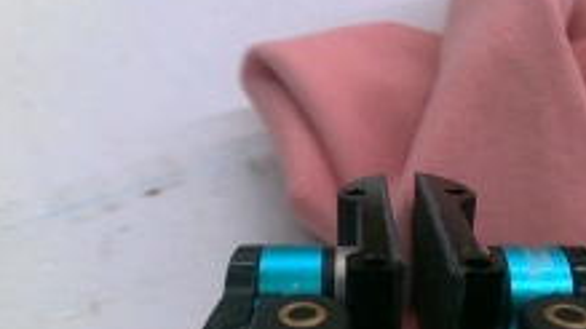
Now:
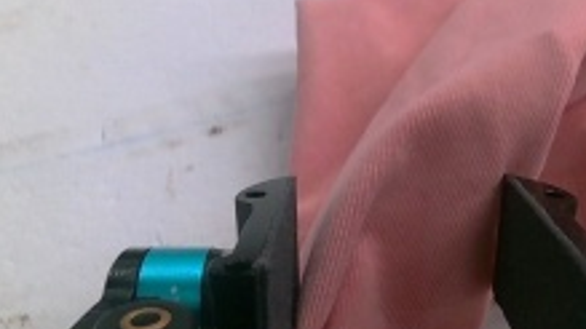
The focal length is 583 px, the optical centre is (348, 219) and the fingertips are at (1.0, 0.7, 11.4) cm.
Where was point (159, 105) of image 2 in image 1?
[102, 174]
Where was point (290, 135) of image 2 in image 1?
[226, 189]
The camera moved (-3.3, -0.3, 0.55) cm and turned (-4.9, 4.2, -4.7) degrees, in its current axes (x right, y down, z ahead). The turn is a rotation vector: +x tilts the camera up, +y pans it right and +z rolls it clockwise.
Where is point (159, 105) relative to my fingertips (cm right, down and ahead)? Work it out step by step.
In image 1: (102, 174)
Lens distortion: small
Without the rotation = (102, 174) rotated by (4.9, -4.2, 4.7) degrees = (54, 98)
Parallax in x = 54 - 159 = -105 px
Pixels from centre = 54 - 348 = -294 px
Depth = (focal length × move right - pixels from centre × move ahead) / parallax = (583 × (-3.3) - (-294) × 0.55) / (-105) = (-1923.9 - (-161.7)) / (-105) = -1762.2 / (-105) = 16.8 cm
Right of the camera = (x - centre x) × depth / focal length = (159 - 348) × 16.8 / 583 = -5.4 cm
Down from the camera = (y - centre y) × depth / focal length = (105 - 219) × 16.8 / 583 = -3.3 cm
Offset = (right, down, depth) - fingertips = (-5.4, -3.3, 16.8) - (1.0, 0.7, 11.4) = (-6.4, -4.0, 5.4) cm
Is that point where the fingertips would close? no
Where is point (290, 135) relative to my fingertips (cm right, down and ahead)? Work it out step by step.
In image 1: (226, 189)
Lens distortion: small
Without the rotation = (226, 189) rotated by (4.9, -4.2, 4.7) degrees = (184, 126)
Parallax in x = 184 - 290 = -106 px
Pixels from centre = 184 - 348 = -164 px
Depth = (focal length × move right - pixels from centre × move ahead) / parallax = (583 × (-3.3) - (-164) × 0.55) / (-106) = (-1923.9 - (-90.2)) / (-106) = -1833.7 / (-106) = 17.3 cm
Right of the camera = (x - centre x) × depth / focal length = (290 - 348) × 17.3 / 583 = -1.7 cm
Down from the camera = (y - centre y) × depth / focal length = (135 - 219) × 17.3 / 583 = -2.5 cm
Offset = (right, down, depth) - fingertips = (-1.7, -2.5, 17.3) - (1.0, 0.7, 11.4) = (-2.7, -3.2, 5.9) cm
Is that point where the fingertips would close? no
